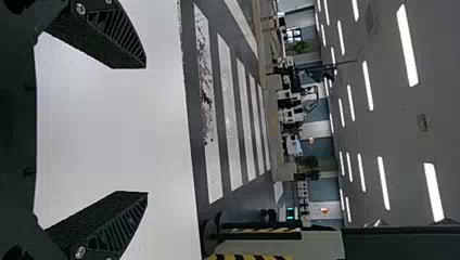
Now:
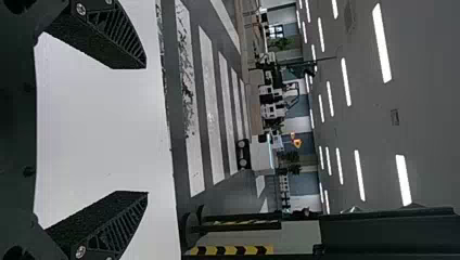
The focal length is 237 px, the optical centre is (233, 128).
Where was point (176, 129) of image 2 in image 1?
[195, 136]
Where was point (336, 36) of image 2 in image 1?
[357, 38]
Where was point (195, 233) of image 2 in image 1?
[213, 240]
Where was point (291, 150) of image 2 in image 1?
[309, 155]
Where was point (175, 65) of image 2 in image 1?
[195, 73]
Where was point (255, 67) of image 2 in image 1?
[273, 72]
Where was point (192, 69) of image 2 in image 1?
[211, 77]
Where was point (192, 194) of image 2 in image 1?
[211, 200]
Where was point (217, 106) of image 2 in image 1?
[235, 112]
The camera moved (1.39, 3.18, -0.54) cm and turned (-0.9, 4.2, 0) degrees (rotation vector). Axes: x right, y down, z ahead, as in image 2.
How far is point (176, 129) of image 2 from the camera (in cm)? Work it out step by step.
In image 1: (195, 136)
Lens distortion: small
With the camera's turn undone = (195, 136) rotated by (0.9, -4.2, 0) degrees = (177, 132)
Shift in y = 132 - 129 = 3 px, too small to triangulate
Depth by eye ≈ 230.4 cm
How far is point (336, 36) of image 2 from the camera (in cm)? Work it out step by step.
In image 1: (357, 38)
Lens distortion: small
With the camera's turn undone = (357, 38) rotated by (0.9, -4.2, 0) degrees = (336, 37)
Shift in y = 37 - 36 = 1 px, too small to triangulate
Depth by eye ≈ 661.6 cm
